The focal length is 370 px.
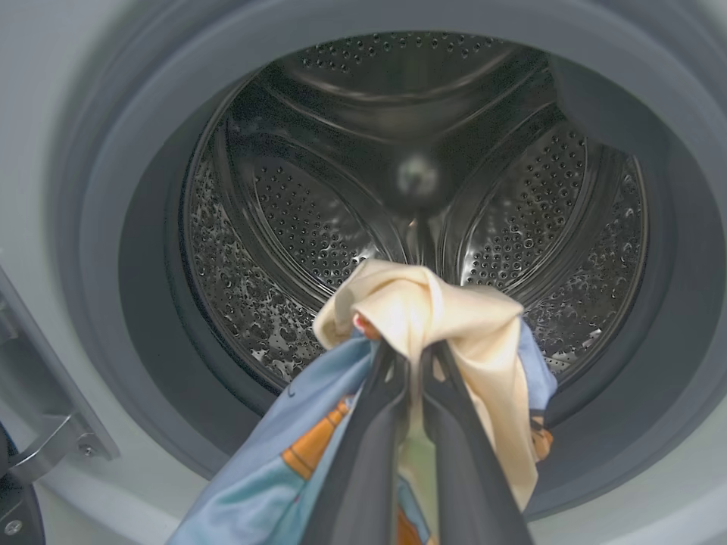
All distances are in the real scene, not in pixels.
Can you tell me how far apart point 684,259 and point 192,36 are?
22.5cm

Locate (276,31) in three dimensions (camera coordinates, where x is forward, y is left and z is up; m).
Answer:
(0.123, 0.027, 0.077)

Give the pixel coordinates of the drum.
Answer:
[285, 203]

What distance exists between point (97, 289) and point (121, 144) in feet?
0.243

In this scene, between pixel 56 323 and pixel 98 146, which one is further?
pixel 56 323

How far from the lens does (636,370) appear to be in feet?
0.649

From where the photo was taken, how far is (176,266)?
0.248m

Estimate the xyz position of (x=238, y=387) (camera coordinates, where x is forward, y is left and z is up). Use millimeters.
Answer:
(267, 86, -81)

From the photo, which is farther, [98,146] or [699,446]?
[699,446]

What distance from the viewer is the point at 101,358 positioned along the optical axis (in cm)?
20.3

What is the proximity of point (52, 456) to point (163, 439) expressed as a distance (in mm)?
55

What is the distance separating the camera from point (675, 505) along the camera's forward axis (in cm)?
22.4

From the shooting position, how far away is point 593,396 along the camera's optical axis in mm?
219

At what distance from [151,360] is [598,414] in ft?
0.868

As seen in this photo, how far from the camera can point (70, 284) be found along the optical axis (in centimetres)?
18.2

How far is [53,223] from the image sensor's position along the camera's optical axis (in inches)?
6.56

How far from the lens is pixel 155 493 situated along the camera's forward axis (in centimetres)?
25.9
